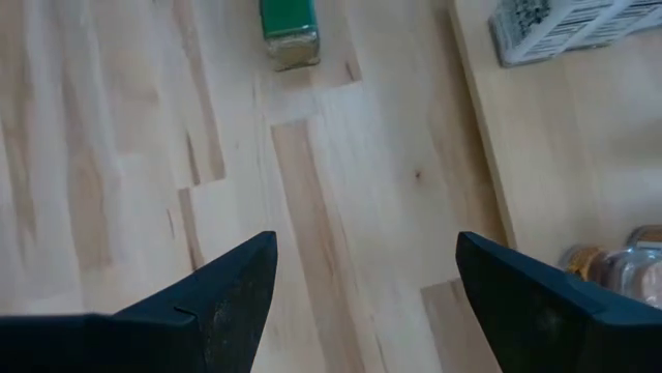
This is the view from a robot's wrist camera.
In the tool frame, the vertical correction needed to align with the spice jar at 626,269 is 0.049 m down.
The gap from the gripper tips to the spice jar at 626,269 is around 0.165 m.
